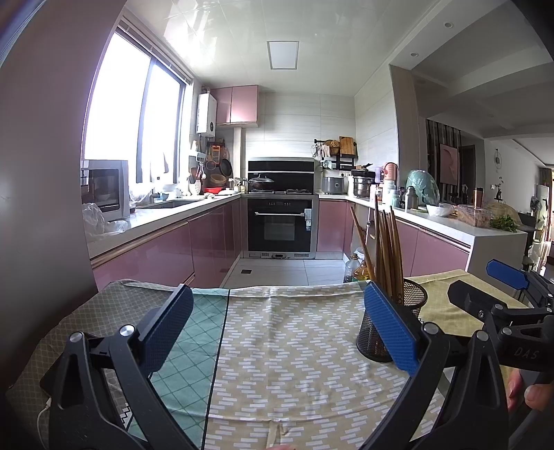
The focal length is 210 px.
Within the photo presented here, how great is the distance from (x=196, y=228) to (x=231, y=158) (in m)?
1.909

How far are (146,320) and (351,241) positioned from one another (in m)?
2.344

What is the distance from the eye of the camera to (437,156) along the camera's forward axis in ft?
9.116

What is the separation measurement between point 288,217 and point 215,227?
106.7 cm

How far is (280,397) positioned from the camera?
18.3 centimetres

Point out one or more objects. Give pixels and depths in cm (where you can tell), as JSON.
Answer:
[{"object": "black mesh holder", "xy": [373, 342]}, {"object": "wooden chopsticks", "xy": [386, 249], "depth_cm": 28.9}]

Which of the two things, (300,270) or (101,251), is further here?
(300,270)

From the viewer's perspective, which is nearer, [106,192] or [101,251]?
[101,251]

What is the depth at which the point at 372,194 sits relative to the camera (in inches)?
77.74

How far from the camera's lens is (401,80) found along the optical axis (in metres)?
1.482

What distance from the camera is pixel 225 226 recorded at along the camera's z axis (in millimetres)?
1885

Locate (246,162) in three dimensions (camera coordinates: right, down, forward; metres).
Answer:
(-0.454, -0.867, 2.874)

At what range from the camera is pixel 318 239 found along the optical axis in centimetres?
252.9

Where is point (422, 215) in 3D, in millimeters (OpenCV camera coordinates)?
(805, -49, 993)

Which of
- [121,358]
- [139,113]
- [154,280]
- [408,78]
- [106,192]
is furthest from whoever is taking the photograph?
[408,78]

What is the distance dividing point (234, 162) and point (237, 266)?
144.1 cm

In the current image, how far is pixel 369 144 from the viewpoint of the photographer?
2.298m

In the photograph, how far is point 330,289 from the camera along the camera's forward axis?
413 millimetres
